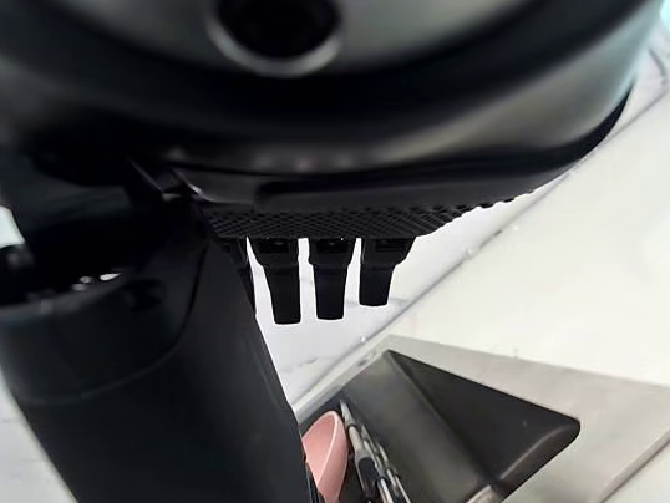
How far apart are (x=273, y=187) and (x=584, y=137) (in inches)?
2.04

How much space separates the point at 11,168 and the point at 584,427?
0.164m

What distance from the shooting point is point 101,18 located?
4.5 centimetres

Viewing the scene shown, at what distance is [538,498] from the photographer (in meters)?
0.119

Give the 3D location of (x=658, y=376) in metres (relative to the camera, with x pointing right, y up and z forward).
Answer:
(0.140, -0.054, 0.165)

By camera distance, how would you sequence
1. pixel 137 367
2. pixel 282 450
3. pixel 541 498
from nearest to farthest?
pixel 137 367
pixel 282 450
pixel 541 498

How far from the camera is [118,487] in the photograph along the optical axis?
0.051 m

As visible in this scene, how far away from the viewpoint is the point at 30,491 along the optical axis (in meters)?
0.543

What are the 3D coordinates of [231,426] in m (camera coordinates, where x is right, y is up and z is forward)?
(-0.017, -0.028, 0.058)

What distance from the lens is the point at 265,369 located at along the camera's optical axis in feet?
0.230

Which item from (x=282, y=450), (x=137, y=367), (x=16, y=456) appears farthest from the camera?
(x=16, y=456)

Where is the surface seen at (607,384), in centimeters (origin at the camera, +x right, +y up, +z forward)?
(9.2, -4.5, 12.9)

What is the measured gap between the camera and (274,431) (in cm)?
6.8

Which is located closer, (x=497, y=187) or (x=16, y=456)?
(x=497, y=187)

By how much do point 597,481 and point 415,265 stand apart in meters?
0.525

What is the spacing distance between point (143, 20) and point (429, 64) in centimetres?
3.6

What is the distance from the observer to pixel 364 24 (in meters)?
0.049

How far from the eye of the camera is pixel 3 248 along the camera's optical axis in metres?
0.049

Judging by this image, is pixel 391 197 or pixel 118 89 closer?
pixel 118 89

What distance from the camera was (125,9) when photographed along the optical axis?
4.5cm

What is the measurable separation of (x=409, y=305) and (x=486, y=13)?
1.867 ft

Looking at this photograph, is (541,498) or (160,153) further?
(541,498)
